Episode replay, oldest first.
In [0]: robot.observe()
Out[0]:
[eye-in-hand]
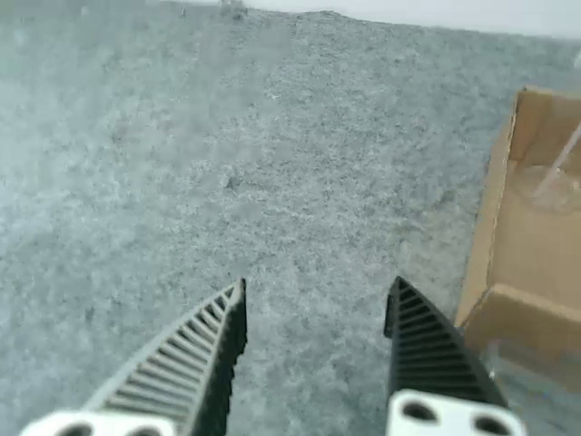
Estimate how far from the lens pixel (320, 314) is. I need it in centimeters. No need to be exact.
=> 23 centimeters
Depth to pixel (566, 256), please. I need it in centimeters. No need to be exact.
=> 25 centimeters
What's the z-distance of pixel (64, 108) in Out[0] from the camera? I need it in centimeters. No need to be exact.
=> 35 centimeters
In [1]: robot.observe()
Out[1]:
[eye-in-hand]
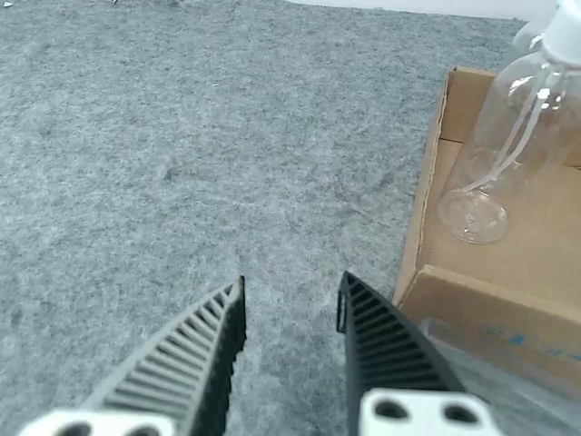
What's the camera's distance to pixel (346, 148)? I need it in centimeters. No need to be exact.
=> 31 centimeters
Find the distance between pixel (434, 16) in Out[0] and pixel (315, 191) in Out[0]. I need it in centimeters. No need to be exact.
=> 30 centimeters
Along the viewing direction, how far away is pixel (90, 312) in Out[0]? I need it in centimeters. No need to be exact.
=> 24 centimeters
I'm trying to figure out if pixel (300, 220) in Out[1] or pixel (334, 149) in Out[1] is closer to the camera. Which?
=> pixel (300, 220) in Out[1]
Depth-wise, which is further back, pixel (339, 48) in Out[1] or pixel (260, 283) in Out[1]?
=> pixel (339, 48) in Out[1]
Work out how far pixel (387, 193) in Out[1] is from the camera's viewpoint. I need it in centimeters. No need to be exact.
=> 28 centimeters
